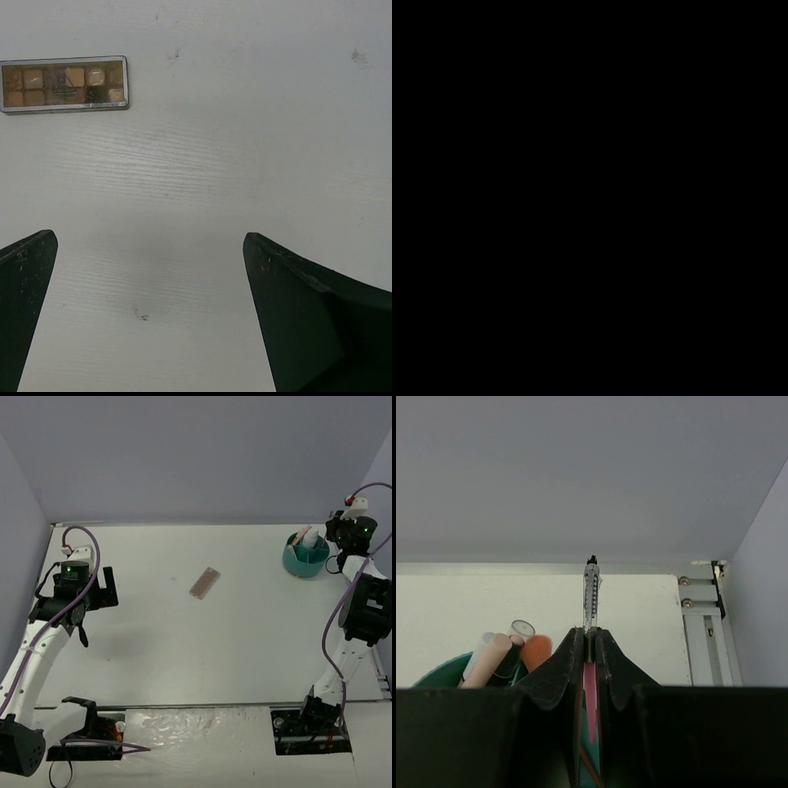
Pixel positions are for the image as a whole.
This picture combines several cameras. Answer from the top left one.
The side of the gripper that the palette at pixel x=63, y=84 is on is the left.
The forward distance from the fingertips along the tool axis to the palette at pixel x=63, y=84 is 8.1 inches.
